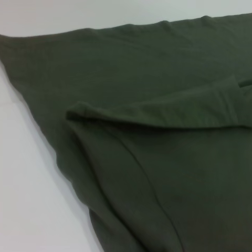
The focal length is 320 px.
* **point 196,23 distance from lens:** 21.8 in
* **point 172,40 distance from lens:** 19.5 in
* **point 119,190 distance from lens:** 10.4 in
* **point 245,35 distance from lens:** 21.4 in
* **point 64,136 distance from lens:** 12.2 in
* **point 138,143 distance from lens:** 12.2 in
